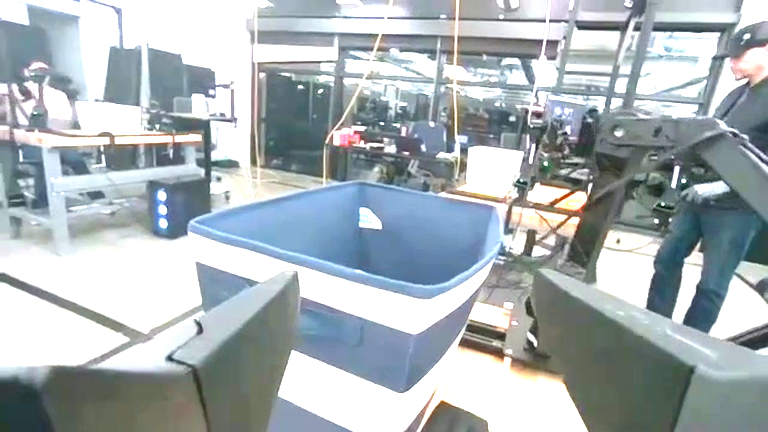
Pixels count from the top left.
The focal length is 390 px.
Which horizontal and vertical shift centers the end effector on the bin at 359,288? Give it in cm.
That's 3 cm to the left and 11 cm down.

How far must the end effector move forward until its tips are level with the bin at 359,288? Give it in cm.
Around 19 cm forward.

